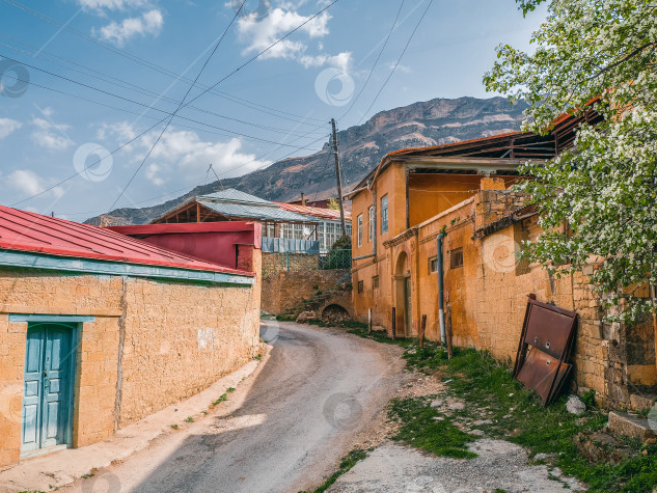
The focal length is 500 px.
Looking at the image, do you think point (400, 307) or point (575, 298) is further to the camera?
point (400, 307)

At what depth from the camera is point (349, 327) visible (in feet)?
73.7

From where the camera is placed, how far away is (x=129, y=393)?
9.44m

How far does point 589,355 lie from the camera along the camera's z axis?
7435 millimetres

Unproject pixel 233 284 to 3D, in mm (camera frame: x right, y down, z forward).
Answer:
(-2450, 989, 12714)

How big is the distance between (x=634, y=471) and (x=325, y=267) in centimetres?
2471

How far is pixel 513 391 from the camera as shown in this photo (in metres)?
8.84

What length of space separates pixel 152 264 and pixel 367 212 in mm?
14973

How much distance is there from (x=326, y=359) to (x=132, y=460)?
7.37 metres

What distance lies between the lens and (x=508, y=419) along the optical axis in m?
7.97

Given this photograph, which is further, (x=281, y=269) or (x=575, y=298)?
(x=281, y=269)

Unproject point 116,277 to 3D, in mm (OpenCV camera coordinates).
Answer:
(-4001, 591, 9335)

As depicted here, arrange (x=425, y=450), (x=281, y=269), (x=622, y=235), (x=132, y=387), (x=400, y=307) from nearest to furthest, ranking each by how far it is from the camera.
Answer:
(x=622, y=235), (x=425, y=450), (x=132, y=387), (x=400, y=307), (x=281, y=269)

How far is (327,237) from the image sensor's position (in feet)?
117

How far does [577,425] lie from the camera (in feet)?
22.0

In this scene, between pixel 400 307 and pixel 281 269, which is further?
pixel 281 269

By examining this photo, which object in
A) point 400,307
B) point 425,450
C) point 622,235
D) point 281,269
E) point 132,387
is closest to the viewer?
point 622,235

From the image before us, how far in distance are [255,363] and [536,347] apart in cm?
777

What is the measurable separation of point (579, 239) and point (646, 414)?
9.19 ft

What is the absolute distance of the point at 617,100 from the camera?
483cm

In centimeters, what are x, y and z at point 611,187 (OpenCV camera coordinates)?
(235, -49, 422)

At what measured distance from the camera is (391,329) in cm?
1901

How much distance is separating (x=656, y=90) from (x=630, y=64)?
58 cm
